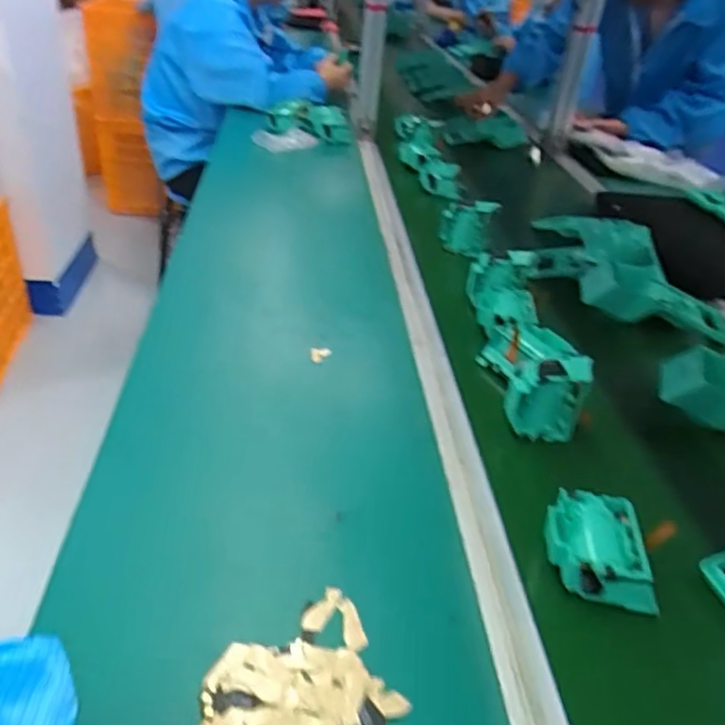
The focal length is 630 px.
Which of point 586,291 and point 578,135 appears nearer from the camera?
point 586,291

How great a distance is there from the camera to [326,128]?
136.2cm

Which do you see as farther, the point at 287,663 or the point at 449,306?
the point at 449,306

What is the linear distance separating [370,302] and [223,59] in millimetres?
1052

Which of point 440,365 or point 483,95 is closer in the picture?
point 440,365

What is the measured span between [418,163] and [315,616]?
3.362 ft

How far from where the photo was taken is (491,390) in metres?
0.69

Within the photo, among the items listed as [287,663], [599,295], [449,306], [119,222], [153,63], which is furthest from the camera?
[119,222]

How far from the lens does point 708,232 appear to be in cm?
110.7

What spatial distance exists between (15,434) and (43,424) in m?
0.07

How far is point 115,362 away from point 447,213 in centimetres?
126.1

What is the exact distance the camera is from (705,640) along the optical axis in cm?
45.5

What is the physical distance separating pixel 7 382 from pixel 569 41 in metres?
1.85

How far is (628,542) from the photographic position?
469mm

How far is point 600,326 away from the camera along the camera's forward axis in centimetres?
81.7

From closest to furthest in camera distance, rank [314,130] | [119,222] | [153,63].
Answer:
[314,130]
[153,63]
[119,222]

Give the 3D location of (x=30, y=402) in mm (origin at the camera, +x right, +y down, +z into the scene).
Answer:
(-925, 111, 1756)

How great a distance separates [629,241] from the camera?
95.4cm

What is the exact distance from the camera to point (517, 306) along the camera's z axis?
790 millimetres

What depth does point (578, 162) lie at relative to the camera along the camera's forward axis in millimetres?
1532

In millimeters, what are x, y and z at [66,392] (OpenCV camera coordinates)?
(-835, 83, 1778)

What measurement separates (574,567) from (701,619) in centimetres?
10.7

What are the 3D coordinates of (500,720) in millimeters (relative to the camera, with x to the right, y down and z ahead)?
(138, 358, 634)
